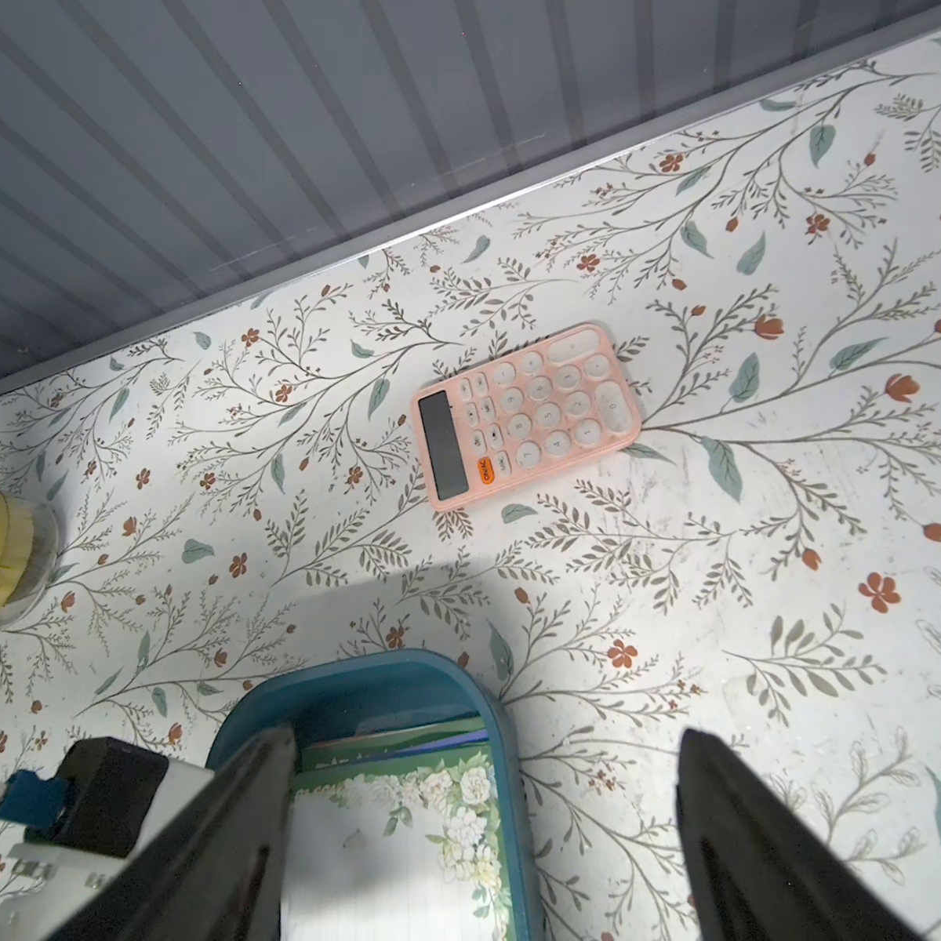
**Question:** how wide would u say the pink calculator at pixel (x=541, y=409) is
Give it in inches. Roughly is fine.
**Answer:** 3 inches wide.

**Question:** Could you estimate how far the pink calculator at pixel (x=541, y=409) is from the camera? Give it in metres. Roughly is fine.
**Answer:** It's roughly 0.34 metres from the lens.

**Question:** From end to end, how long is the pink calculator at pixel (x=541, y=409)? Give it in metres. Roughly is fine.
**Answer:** around 0.14 metres

